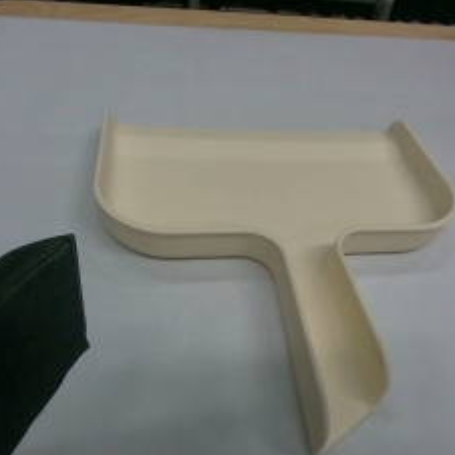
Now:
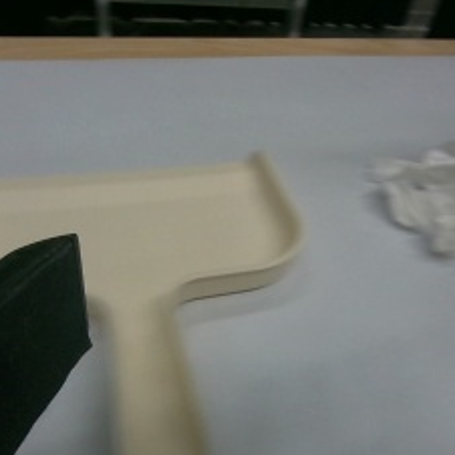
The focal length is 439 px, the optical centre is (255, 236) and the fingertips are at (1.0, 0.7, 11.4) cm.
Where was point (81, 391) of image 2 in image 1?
[257, 330]
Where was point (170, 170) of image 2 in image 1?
[314, 132]
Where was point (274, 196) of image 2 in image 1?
[421, 165]
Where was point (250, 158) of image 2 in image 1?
[390, 129]
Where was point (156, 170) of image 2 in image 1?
[300, 131]
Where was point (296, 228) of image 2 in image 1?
[449, 197]
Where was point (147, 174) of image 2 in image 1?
[294, 134]
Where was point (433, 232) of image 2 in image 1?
out of view
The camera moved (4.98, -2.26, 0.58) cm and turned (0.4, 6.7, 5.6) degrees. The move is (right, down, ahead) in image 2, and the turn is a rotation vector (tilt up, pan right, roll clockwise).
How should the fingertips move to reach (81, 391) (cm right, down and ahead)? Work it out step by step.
Match in image 1: (257, 330)
Lens distortion: small
Without the rotation = (257, 330) rotated by (-0.4, -6.7, -5.6) degrees = (215, 336)
Shift in x = 215 - 81 = 134 px
Pixels from centre = 215 - 255 = -40 px
Depth = (focal length * move right - pixels from centre * move ahead) / shift = (439 * 4.98 - (-40) * 0.58) / 134 = (2186.22 - (-23.2)) / 134 = 2209.42 / 134 = 16.5 cm
Right of the camera = (x - centre x) * depth / focal length = (81 - 255) * 16.5 / 439 = -6.5 cm
Down from the camera = (y - centre y) * depth / focal length = (391 - 236) * 16.5 / 439 = 5.8 cm
Offset = (right, down, depth) - fingertips = (-6.5, 5.8, 16.5) - (1.0, 0.7, 11.4) = (-7.5, 5.1, 5.1) cm
Between the fingers? no
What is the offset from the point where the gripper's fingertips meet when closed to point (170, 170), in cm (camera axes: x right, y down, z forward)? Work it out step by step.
Match in image 1: (314, 132)
Lens distortion: small
Without the rotation = (314, 132) rotated by (-0.4, -6.7, -5.6) degrees = (252, 133)
Shift in x = 252 - 170 = 82 px
Pixels from centre = 252 - 255 = -3 px
Depth = (focal length * move right - pixels from centre * move ahead) / shift = (439 * 4.98 - (-3) * 0.58) / 82 = (2186.22 - (-1.74)) / 82 = 2187.96 / 82 = 26.7 cm
Right of the camera = (x - centre x) * depth / focal length = (170 - 255) * 26.7 / 439 = -5.2 cm
Down from the camera = (y - centre y) * depth / focal length = (170 - 236) * 26.7 / 439 = -4.0 cm
Offset = (right, down, depth) - fingertips = (-5.2, -4.0, 26.7) - (1.0, 0.7, 11.4) = (-6.2, -4.7, 15.3) cm
Between the fingers? no
